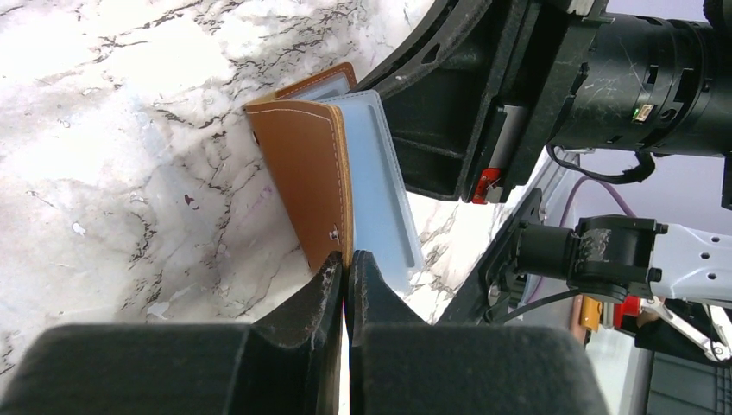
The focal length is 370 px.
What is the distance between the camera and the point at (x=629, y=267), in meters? The camera is 0.358 meters from the point at (x=629, y=267).
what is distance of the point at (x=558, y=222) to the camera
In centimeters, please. Estimated at 62.8 centimeters.
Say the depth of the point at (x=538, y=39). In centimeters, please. The depth is 13.0 centimeters.
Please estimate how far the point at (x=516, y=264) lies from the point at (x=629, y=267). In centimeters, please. ~12.1 centimeters
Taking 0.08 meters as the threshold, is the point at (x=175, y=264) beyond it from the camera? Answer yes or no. Yes
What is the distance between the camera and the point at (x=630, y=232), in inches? Roughly 14.6 inches from the viewpoint.
